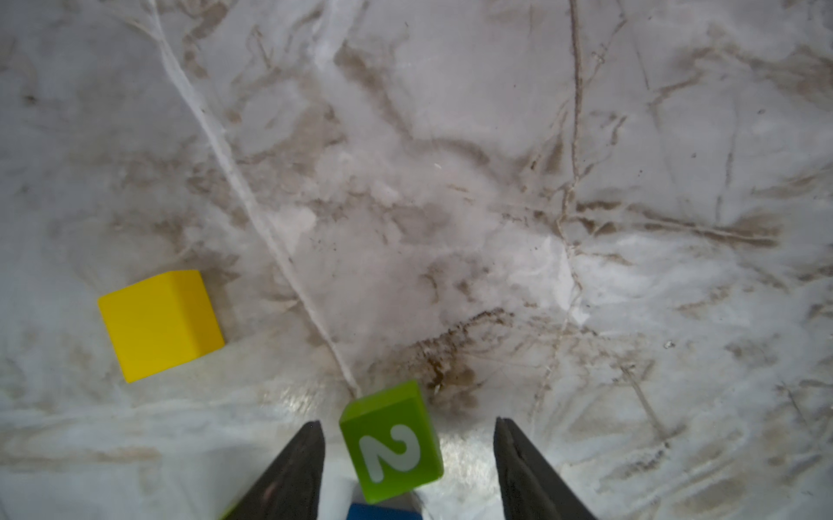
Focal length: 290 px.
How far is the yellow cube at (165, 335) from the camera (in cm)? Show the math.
Real span ≈ 3.0 cm
Endpoints: (145, 280), (177, 365)
Span in pixels = √((177 - 145)² + (365 - 280)²) = 91 px
Depth = focal length · real span / span in pixels = 290 · 3.0 / 91 = 9.6 cm
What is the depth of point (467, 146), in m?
0.114
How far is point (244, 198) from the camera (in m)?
0.116
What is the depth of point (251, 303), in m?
0.117
